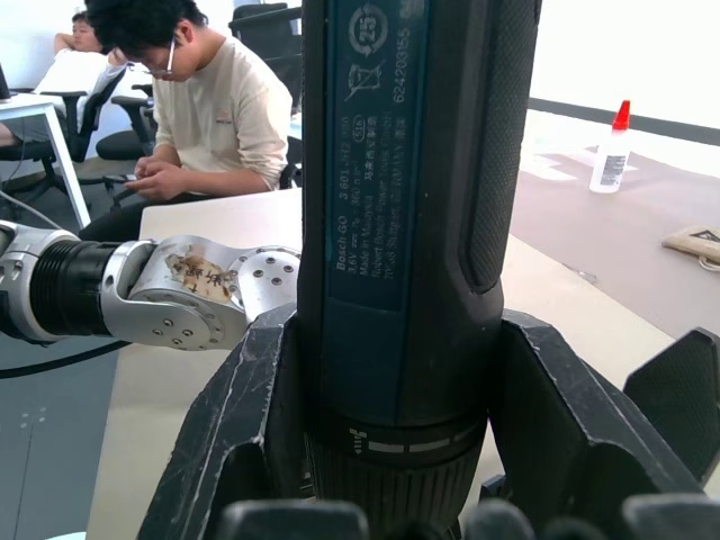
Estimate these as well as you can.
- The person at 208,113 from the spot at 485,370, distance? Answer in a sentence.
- It comes to 1.210m.
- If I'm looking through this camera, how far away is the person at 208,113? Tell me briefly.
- Maybe 1.141m.
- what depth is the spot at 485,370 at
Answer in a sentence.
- It's 0.079m away.
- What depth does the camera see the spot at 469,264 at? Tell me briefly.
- Approximately 0.067m.
